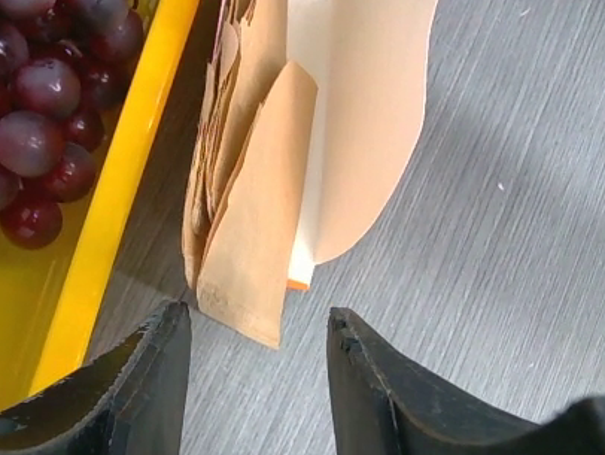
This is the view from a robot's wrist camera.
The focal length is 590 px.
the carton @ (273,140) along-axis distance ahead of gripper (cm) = 5.9
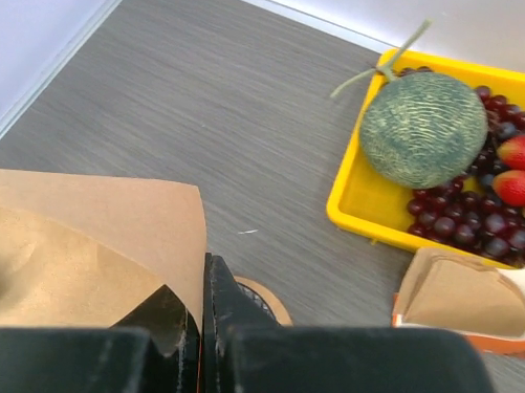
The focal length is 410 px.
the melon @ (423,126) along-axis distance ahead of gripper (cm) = 23.2
